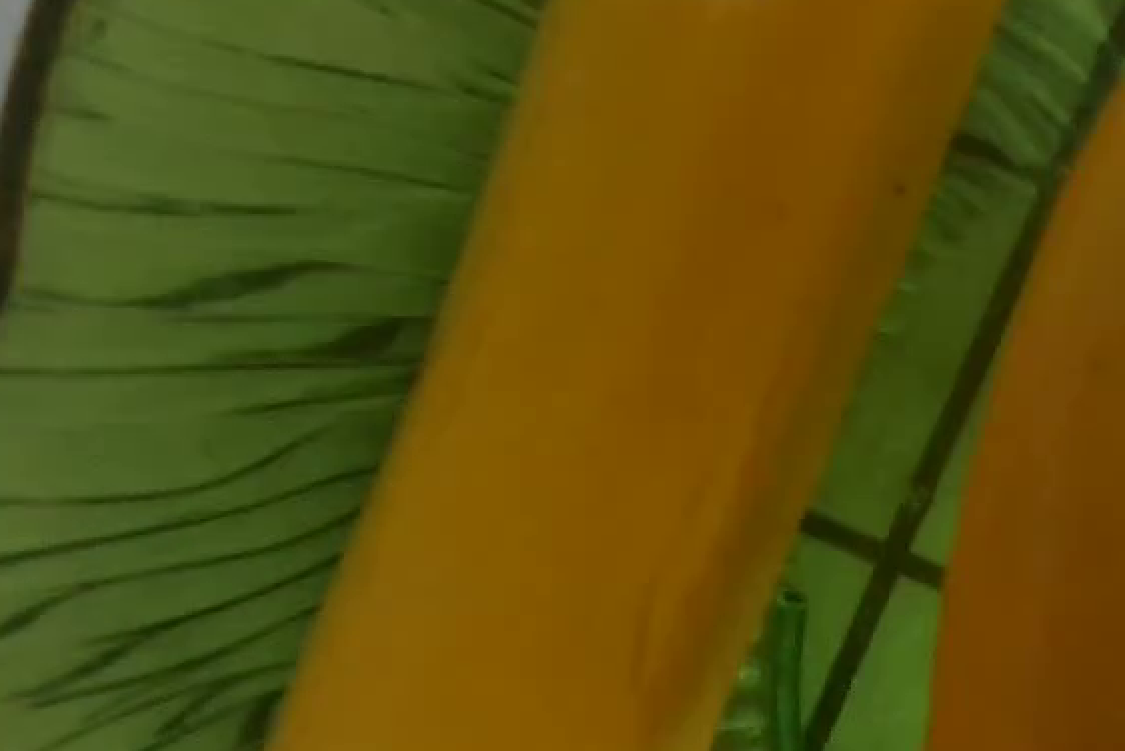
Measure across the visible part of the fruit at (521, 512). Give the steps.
Real size ≈ 3.2 cm
Endpoints: (390, 463), (764, 604)
Size in the image = √((764 - 390)² + (604 - 463)²) = 400 px
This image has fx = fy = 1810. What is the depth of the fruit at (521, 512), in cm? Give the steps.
Distance from the camera = focal length × real size / size in the image = 1810 × 3.2 / 400 = 14.5 cm
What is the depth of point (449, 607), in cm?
14.1
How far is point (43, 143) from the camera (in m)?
0.144
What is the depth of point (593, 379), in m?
0.142
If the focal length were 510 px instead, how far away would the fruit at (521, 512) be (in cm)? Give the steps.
Distance from the camera = focal length × real size / size in the image = 510 × 3.2 / 400 = 4.1 cm
